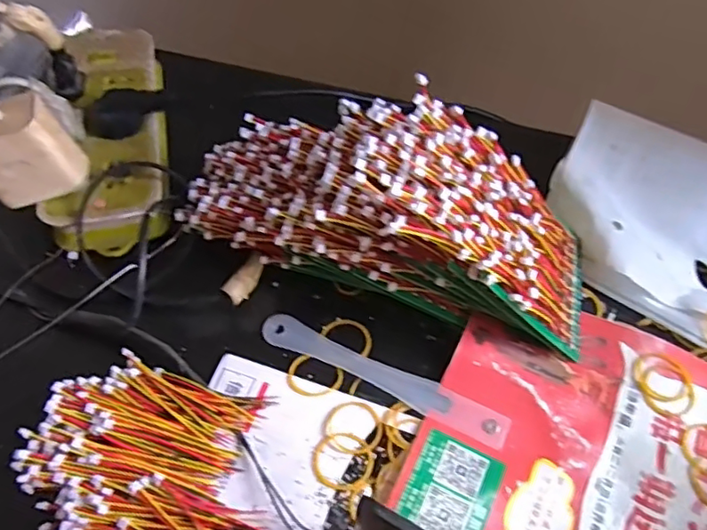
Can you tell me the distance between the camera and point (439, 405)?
33.6 centimetres

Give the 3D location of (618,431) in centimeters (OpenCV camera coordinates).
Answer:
(15.1, 9.5, 33.3)

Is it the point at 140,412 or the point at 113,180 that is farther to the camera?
the point at 113,180

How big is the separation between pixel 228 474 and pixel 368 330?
0.116 m

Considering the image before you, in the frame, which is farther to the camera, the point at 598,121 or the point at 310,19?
the point at 310,19

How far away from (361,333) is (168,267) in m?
0.130

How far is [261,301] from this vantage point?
372mm

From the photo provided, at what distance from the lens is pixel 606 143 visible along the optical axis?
44.5cm

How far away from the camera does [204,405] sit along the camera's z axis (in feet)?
1.067

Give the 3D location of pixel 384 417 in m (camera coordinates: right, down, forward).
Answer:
(0.018, 0.086, 0.333)

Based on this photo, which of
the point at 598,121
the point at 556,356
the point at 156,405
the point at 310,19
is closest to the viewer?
the point at 156,405

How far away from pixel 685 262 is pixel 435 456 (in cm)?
21.7

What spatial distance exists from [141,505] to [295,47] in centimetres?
73.7

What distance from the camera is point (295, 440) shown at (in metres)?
0.323

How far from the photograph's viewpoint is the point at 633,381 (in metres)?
0.347

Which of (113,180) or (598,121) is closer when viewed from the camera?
(113,180)

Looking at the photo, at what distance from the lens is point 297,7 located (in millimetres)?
859

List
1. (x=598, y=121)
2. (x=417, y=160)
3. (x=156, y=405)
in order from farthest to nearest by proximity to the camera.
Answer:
(x=598, y=121), (x=156, y=405), (x=417, y=160)

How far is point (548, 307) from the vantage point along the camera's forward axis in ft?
1.117

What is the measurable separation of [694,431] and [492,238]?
0.166 m

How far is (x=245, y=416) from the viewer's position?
0.330m

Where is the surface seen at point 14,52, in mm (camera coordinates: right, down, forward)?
(-246, -154, 432)

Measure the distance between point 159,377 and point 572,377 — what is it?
0.790ft
